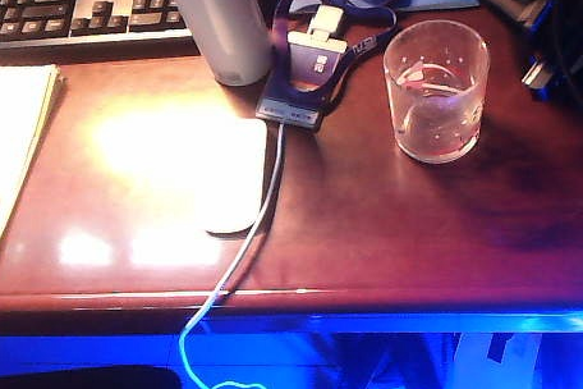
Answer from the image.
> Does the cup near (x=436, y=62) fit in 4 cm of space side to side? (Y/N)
N
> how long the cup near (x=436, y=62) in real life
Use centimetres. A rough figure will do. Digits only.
12
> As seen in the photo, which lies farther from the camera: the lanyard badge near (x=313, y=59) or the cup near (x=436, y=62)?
lanyard badge
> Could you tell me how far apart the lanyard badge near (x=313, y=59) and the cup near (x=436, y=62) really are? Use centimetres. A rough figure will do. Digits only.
14
